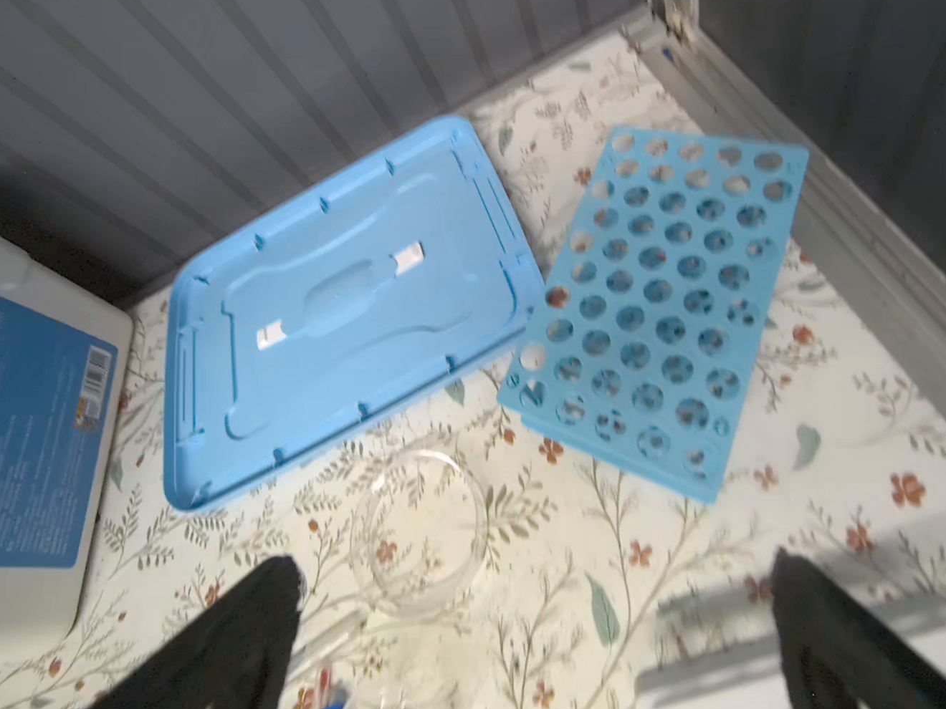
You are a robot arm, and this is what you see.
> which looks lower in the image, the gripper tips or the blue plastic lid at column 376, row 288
the gripper tips
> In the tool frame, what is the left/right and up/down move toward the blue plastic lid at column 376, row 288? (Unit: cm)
left: 13.2; down: 8.6
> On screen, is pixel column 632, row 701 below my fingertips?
yes
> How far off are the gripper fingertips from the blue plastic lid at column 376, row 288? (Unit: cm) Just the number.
35.4
